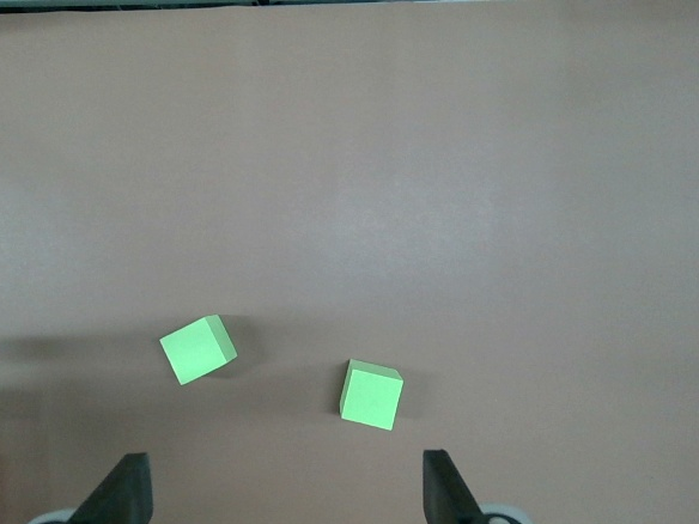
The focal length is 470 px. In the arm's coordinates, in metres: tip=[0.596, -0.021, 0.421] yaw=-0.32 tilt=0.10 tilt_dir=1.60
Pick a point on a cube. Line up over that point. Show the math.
Cube: pixel (370, 397)
Where the gripper would land: (318, 327)
Gap right in the image ~ 0.060 m
Gap up in the image ~ -0.077 m
Image right, in the arm's axes = (cos(yaw), sin(yaw)) = (cos(-0.32), sin(-0.32)) = (0.949, -0.315)
Image up, in the arm's axes = (-sin(yaw), cos(yaw)) = (0.315, 0.949)
Move = gap right * image right + gap up * image up = 0.060 * (0.949, -0.315) + (-0.077) * (0.315, 0.949) = (0.033, -0.092) m
New position = tip + move = (0.596, -0.021) + (0.033, -0.092) = (0.629, -0.113) m
Distance to move = sqrt(0.033**2 + (-0.092)**2) = 0.098 m
Lined up before moving (within 0.02 m)? 0.098 >= 0.02, so no
